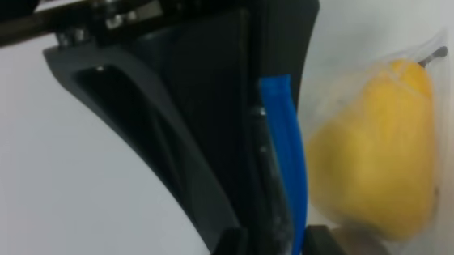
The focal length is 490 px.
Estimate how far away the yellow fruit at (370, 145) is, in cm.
22.8
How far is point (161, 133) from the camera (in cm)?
13.3
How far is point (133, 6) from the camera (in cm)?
9.7
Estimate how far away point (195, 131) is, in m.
0.109
